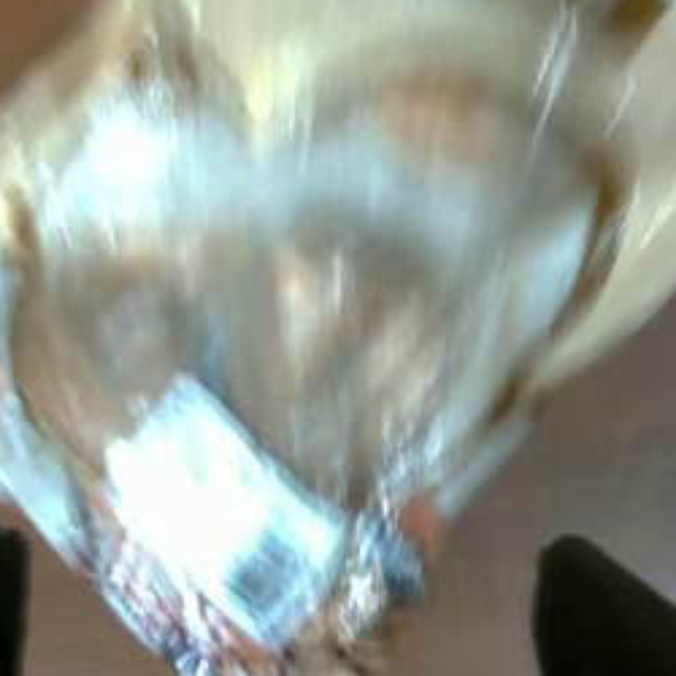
<question>Is the claim 'the crinkled plastic bag located at <447, 71> is not on the left side of the photo' correct?</question>
<answer>yes</answer>
<question>Is the part of the crinkled plastic bag located at <447, 71> lost if only the right half of the frame is kept?</question>
<answer>no</answer>
